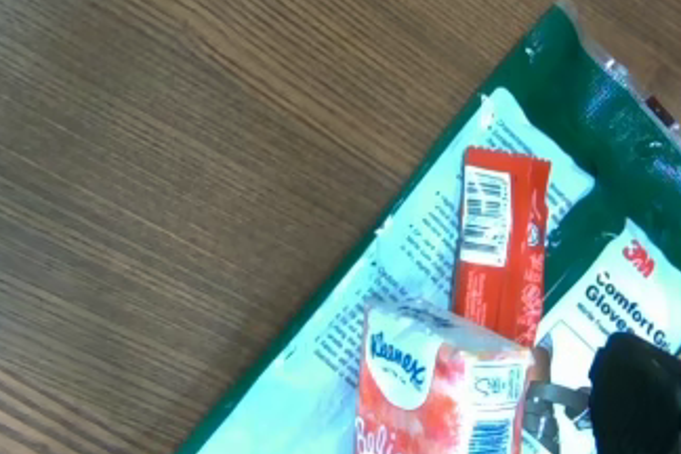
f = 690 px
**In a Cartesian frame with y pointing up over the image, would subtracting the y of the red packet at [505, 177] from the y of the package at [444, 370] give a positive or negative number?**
negative

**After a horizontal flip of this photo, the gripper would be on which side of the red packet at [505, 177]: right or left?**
right

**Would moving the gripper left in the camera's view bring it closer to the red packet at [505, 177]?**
no

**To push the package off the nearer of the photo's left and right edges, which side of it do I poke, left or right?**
left

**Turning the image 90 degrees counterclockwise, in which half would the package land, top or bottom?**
top

